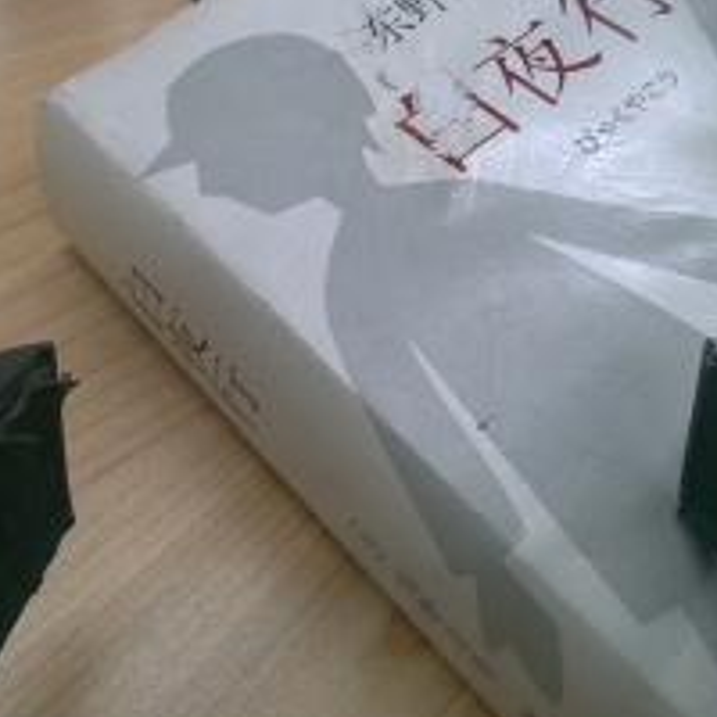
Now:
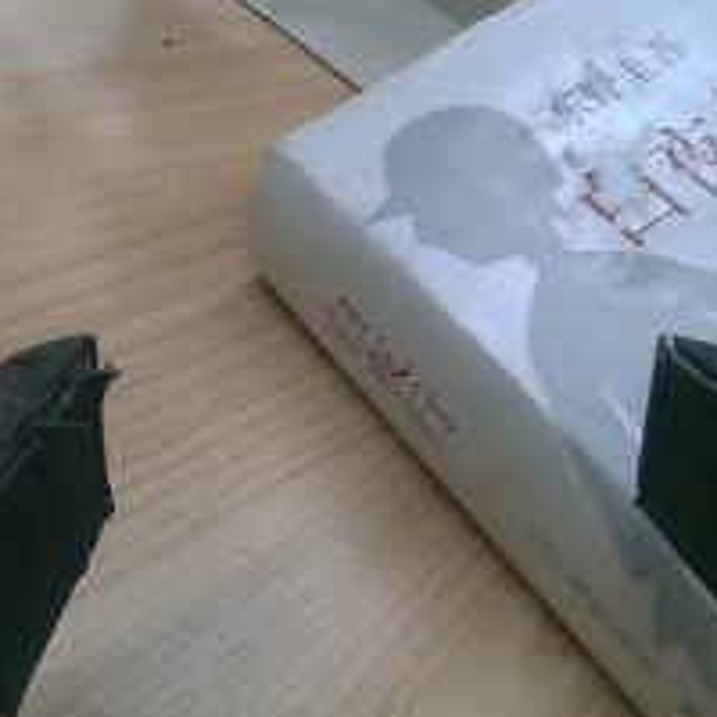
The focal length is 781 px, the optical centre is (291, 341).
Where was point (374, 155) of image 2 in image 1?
[157, 99]
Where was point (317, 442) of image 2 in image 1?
[131, 431]
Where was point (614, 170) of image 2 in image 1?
[436, 89]
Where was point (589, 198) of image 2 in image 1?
[406, 124]
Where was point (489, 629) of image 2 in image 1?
[322, 631]
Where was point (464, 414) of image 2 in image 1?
[265, 390]
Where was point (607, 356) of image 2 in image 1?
[422, 307]
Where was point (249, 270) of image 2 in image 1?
[61, 238]
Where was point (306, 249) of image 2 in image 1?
[94, 210]
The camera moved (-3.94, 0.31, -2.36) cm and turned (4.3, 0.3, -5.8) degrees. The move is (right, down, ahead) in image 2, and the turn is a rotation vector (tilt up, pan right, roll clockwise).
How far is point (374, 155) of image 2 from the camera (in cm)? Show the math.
Same point in image 1: (157, 99)
Lens distortion: small
Without the rotation = (157, 99) rotated by (-4.3, -0.3, 5.8) degrees = (177, 149)
Parallax in x = 177 − 374 = -197 px
Pixels from centre = 177 − 291 = -114 px
Depth = (focal length × move right − pixels from centre × move ahead) ÷ parallax = (781 × (-3.94) − (-114) × (-2.36)) ÷ (-197) = (-3077.14 − 269.04) ÷ (-197) = -3346.18 ÷ (-197) = 17.0 cm
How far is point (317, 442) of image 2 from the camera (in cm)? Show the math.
Same point in image 1: (131, 431)
Lens distortion: small
Without the rotation = (131, 431) rotated by (-4.3, -0.3, 5.8) degrees = (114, 474)
Parallax in x = 114 − 317 = -203 px
Pixels from centre = 114 − 291 = -177 px
Depth = (focal length × move right − pixels from centre × move ahead) ÷ parallax = (781 × (-3.94) − (-177) × (-2.36)) ÷ (-203) = (-3077.14 − 417.72) ÷ (-203) = -3494.86 ÷ (-203) = 17.2 cm
